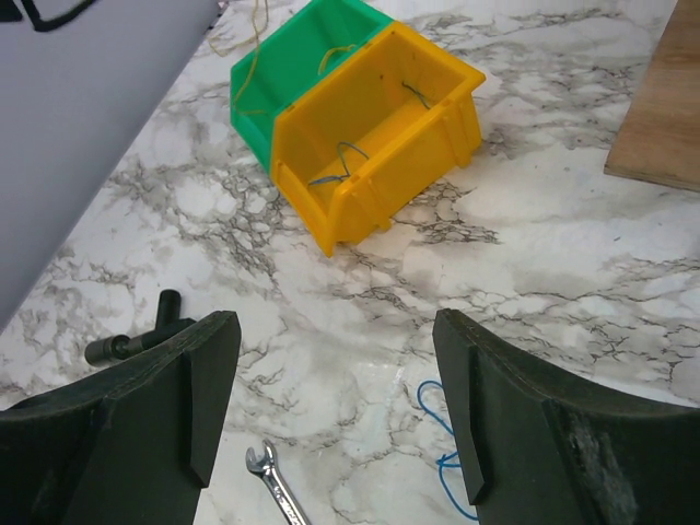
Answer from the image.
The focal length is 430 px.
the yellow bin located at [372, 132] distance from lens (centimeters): 43.3
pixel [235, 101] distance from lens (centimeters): 47.0
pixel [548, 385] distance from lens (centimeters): 8.0
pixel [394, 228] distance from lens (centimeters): 38.2
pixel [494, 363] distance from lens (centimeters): 9.4
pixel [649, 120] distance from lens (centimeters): 31.9
